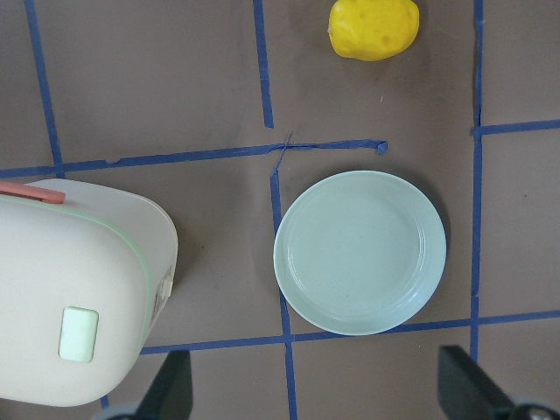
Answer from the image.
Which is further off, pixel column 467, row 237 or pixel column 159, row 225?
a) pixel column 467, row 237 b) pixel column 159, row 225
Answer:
a
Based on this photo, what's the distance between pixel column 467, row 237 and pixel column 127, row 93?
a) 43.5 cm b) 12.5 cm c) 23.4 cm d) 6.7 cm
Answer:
a
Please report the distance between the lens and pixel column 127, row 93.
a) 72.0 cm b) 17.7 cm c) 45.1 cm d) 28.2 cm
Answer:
c
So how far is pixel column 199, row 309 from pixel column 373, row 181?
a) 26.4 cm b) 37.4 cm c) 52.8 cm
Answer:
a
